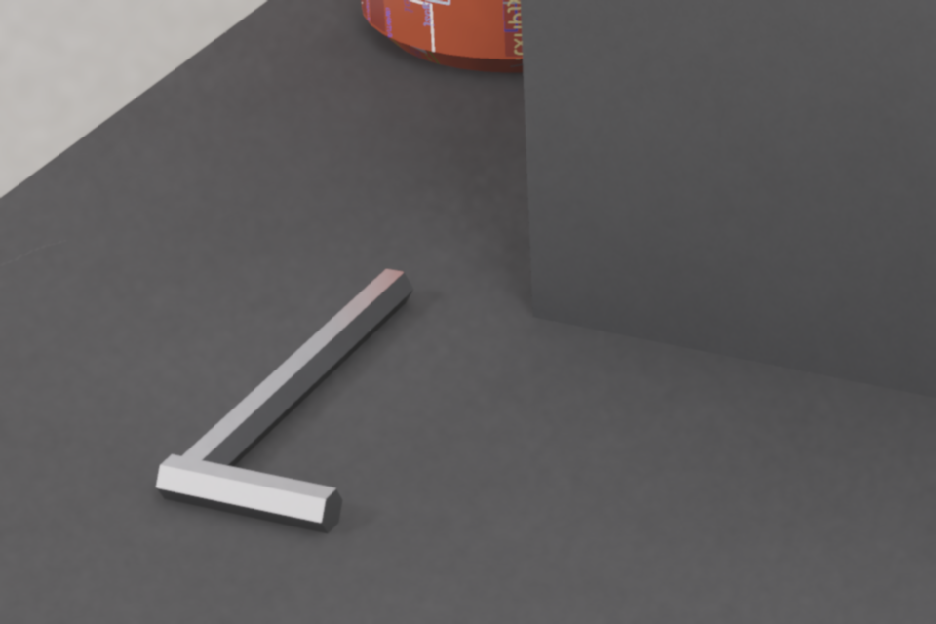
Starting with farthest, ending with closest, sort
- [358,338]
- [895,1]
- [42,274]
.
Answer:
[42,274], [358,338], [895,1]

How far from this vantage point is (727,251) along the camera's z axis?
525mm

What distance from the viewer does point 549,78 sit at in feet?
1.731

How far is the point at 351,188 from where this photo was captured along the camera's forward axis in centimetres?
61.4

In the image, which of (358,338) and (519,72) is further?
(519,72)

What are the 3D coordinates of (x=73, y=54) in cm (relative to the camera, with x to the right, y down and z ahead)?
(-18.6, -12.2, 130.7)

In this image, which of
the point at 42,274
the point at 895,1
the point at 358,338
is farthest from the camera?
the point at 42,274

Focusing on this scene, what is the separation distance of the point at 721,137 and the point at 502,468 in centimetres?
7.5

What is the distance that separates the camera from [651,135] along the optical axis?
0.522 meters

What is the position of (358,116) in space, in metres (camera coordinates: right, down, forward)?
(-0.026, -0.046, 0.650)

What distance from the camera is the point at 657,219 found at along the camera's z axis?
0.529 metres

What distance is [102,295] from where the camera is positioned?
571 mm

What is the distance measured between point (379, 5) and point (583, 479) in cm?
21.4

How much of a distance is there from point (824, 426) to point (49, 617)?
14.6 centimetres

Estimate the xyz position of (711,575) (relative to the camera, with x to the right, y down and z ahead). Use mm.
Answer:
(41, 44, 465)

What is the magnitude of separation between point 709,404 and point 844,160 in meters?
0.053

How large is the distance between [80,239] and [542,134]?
0.386 ft

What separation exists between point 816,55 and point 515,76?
0.178m

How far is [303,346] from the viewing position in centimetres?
53.2

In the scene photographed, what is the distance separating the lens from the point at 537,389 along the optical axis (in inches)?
20.73

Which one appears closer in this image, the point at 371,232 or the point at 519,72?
the point at 371,232

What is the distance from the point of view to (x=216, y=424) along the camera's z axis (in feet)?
1.659
